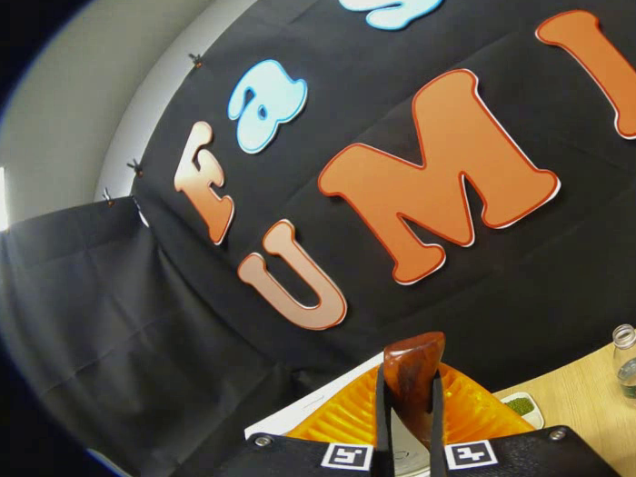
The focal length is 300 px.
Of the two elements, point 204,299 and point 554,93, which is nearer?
point 554,93

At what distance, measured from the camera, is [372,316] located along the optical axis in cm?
62.5

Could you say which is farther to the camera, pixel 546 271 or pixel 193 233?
pixel 193 233

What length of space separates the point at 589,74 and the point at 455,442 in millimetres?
578

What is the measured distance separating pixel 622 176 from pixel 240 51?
916 millimetres

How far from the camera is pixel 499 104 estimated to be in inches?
13.98

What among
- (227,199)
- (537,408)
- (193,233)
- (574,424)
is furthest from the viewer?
(193,233)

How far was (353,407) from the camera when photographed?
93 mm

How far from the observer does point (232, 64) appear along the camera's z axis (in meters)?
0.631

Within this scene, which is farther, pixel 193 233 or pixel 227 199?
pixel 193 233

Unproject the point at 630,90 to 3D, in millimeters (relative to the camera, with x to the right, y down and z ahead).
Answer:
(489, -300, 205)

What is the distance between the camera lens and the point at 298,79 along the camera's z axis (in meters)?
0.537

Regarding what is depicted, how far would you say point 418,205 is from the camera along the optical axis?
480 mm

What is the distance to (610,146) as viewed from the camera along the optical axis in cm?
27.0

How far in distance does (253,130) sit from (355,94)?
27.0cm

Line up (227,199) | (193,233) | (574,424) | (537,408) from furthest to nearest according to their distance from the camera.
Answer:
(193,233)
(227,199)
(537,408)
(574,424)

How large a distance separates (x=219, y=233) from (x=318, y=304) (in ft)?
1.188

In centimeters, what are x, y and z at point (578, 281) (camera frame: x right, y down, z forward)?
(45.8, 9.4, 36.5)

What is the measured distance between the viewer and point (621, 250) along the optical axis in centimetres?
30.2

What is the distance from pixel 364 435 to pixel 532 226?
47.5 cm

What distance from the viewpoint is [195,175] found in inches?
31.48

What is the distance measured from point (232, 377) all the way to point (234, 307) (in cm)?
25.5

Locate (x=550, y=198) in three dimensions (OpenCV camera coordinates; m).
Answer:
(0.368, -0.076, 0.358)
